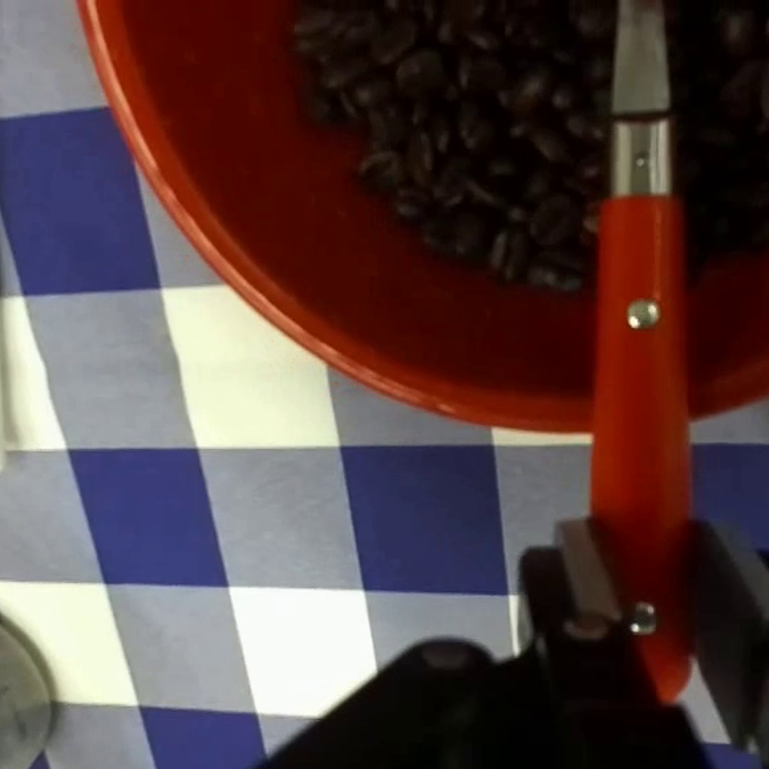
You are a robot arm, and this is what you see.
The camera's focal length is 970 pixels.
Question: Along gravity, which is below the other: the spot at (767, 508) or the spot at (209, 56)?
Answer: The spot at (767, 508)

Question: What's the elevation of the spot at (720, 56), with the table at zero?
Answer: ~16 millimeters

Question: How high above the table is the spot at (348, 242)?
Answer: ~26 millimeters

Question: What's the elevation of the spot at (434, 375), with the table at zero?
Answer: ~49 millimeters

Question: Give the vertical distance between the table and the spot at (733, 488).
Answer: ~0 millimeters

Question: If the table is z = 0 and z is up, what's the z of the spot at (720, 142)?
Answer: ~20 millimeters

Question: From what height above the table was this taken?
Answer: ~218 millimeters

